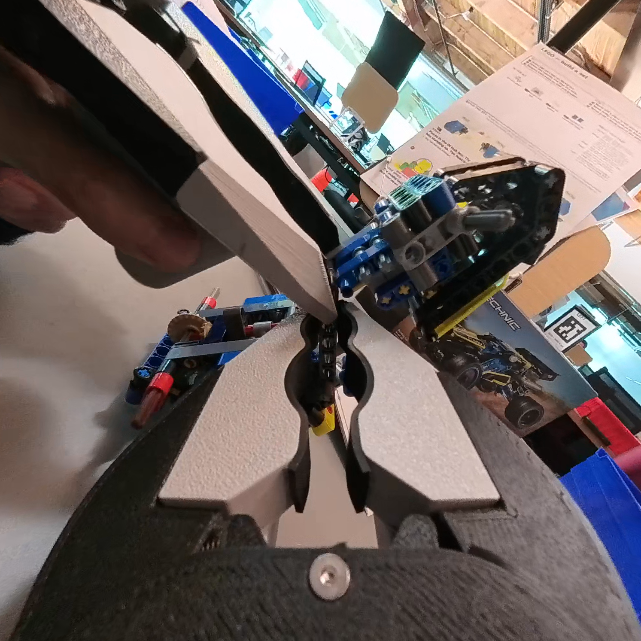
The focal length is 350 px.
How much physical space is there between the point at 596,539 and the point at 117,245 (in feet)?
0.44

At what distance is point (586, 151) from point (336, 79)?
5.45 meters

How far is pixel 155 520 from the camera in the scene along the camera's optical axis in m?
0.06

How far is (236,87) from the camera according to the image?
0.15m

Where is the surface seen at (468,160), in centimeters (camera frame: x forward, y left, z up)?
(55.3, -23.4, 25.1)

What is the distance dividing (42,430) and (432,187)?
6.06 inches

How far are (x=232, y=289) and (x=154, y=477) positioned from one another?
0.22 metres

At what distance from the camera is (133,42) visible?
92 millimetres

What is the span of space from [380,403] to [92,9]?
0.372 ft

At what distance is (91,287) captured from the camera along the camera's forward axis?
0.592 feet

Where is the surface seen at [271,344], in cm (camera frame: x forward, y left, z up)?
(10.4, 1.5, -0.8)

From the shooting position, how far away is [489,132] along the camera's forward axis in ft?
1.85

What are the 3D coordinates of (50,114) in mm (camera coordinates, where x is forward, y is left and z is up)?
(92, 68, 52)

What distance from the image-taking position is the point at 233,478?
0.217 feet

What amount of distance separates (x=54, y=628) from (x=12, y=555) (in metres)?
0.08

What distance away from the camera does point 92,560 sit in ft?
0.18

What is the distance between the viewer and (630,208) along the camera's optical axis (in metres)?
0.49

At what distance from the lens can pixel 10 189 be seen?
0.12m
